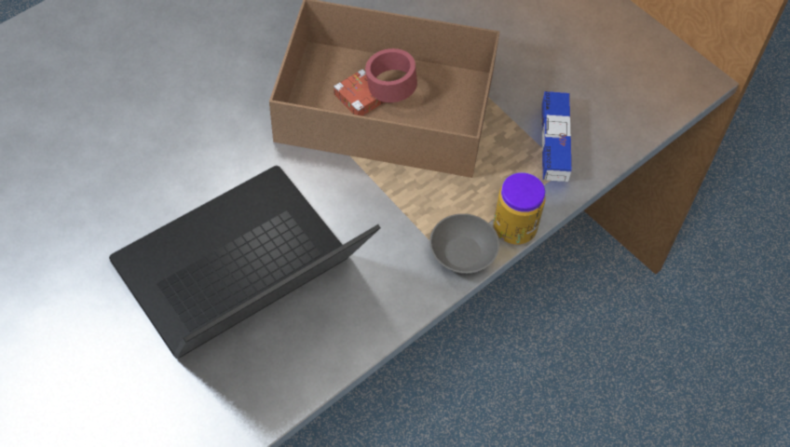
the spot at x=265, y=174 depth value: 7 ft
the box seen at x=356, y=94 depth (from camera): 7 ft
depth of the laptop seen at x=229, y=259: 6 ft
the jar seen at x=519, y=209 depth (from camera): 6 ft
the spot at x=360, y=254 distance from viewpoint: 6 ft
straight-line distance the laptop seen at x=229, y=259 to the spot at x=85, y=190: 1 ft
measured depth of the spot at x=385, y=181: 7 ft
